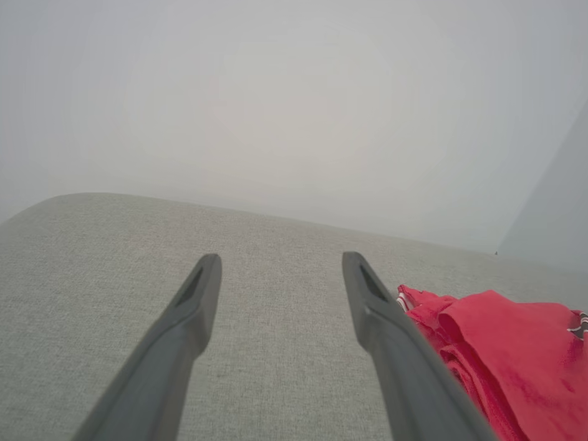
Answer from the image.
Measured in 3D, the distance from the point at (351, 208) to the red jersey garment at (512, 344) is 50.4 centimeters.
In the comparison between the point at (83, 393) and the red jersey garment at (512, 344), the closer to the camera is the point at (83, 393).
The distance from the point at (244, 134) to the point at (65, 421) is 53.7 centimeters.
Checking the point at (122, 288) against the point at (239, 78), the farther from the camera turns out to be the point at (239, 78).
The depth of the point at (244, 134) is 62.4 centimeters.
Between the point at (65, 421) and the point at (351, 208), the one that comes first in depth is the point at (65, 421).
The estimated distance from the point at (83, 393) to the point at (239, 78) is 53.7 centimeters.
